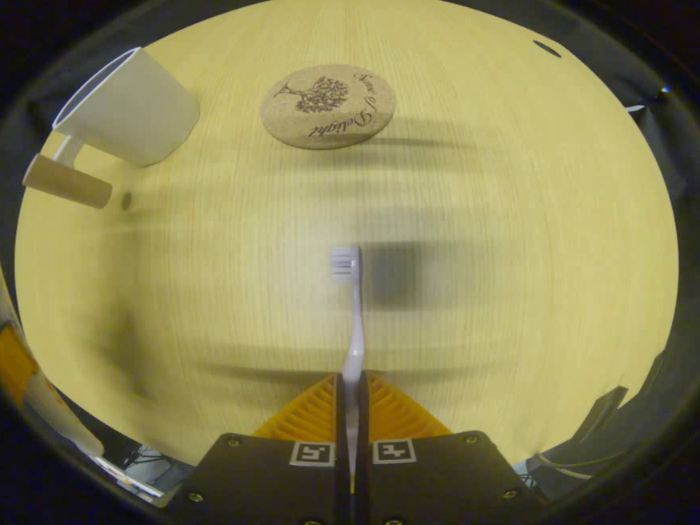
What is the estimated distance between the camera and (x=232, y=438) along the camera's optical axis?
0.063 metres

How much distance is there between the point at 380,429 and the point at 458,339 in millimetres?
84

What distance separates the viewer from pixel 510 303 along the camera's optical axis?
0.462 feet

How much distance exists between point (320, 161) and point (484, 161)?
4.28 inches

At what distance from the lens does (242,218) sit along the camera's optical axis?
0.481ft

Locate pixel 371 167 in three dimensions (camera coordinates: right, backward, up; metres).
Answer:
(0.013, -0.146, 0.065)

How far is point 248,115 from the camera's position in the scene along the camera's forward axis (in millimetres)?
148

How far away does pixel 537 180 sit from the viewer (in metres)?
0.142

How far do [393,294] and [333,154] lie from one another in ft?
0.339

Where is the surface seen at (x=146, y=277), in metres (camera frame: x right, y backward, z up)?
(-0.151, -0.147, -0.012)

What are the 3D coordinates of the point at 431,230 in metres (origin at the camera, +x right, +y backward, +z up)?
(0.048, -0.144, 0.022)

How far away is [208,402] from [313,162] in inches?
8.11

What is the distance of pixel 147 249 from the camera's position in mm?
148

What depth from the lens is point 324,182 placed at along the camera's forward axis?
0.146 metres

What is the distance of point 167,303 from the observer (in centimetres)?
14.6

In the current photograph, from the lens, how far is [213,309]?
0.145m

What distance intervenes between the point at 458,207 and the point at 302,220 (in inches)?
3.71

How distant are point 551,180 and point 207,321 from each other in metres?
0.271
